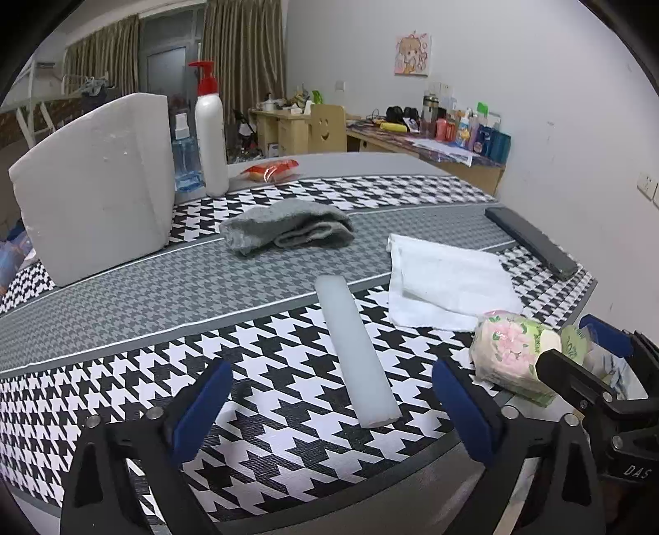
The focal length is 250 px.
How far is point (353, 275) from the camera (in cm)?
20.1
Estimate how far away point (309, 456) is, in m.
0.102
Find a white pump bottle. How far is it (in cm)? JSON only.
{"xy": [211, 132], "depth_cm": 25.1}
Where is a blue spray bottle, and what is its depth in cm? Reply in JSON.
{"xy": [185, 161], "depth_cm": 31.2}
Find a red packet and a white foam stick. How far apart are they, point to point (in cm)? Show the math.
Red packet: at (270, 171), depth ≈ 33.7 cm
White foam stick: at (356, 350), depth ≈ 13.9 cm
Gap across the image ≈ 23.0 cm
Depth gap = 33.7 − 13.9 = 19.8 cm
Straight-line distance = √(gap across the image² + depth gap²) = √(23.0² + 19.8²) = 30.3 cm
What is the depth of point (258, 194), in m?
0.316
